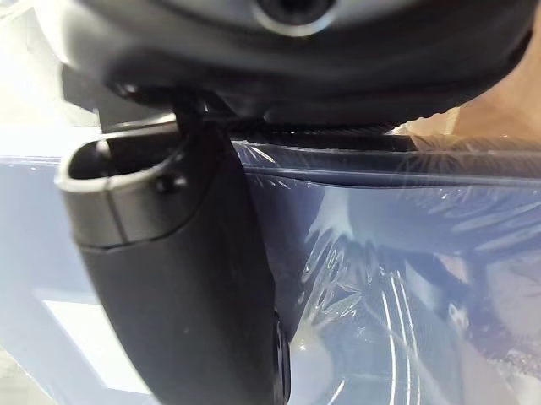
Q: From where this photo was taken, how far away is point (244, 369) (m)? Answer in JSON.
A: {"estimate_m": 0.072}
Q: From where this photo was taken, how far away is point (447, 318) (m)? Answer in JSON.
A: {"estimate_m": 0.099}
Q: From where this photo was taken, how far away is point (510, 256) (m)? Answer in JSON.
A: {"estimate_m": 0.083}
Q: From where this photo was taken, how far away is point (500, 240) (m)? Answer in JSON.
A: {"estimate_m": 0.080}
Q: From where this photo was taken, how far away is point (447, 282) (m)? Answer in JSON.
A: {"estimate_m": 0.090}
